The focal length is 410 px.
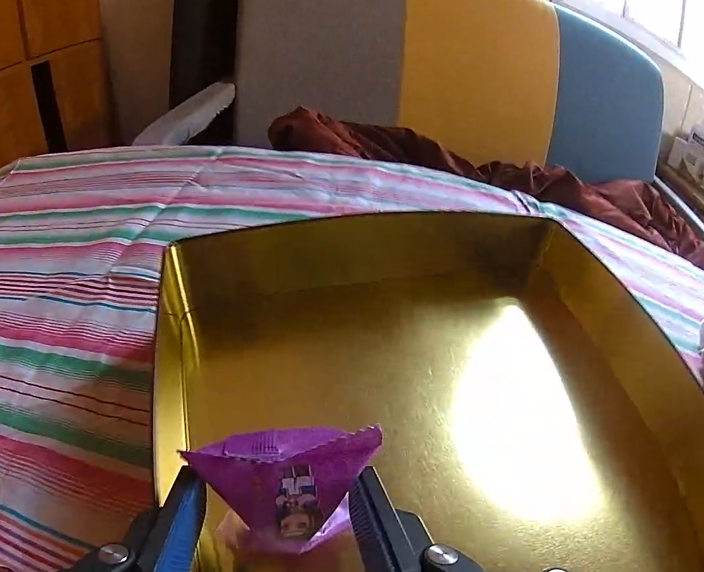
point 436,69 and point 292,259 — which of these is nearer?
point 292,259

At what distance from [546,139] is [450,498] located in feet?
3.171

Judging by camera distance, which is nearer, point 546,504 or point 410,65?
point 546,504

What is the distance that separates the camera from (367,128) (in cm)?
56.3

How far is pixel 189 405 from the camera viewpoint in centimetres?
18.2

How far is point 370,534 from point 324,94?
0.945 m

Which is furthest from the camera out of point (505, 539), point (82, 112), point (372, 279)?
point (82, 112)

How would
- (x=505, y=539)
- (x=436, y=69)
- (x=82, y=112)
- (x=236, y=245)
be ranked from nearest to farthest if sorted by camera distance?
(x=505, y=539) < (x=236, y=245) < (x=436, y=69) < (x=82, y=112)

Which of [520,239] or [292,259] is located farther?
[520,239]

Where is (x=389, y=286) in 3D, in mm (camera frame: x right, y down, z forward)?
(25, 0, 273)

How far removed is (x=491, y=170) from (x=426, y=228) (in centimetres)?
30.1

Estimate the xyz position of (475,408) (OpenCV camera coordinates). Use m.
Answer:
(0.068, 0.062, 0.205)

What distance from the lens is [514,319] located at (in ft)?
0.875

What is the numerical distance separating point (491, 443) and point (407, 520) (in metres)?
0.123

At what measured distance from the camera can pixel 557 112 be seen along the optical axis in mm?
853

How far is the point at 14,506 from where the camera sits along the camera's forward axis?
0.392 ft

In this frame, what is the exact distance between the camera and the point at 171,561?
64mm

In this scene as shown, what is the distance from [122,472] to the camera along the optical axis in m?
0.149

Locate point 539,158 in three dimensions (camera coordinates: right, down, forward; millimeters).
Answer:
(472, -332, 908)

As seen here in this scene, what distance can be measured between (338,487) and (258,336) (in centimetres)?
14.0

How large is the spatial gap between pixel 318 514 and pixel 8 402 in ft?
0.654

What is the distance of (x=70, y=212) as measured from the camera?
332 mm

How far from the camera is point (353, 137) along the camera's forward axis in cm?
53.8
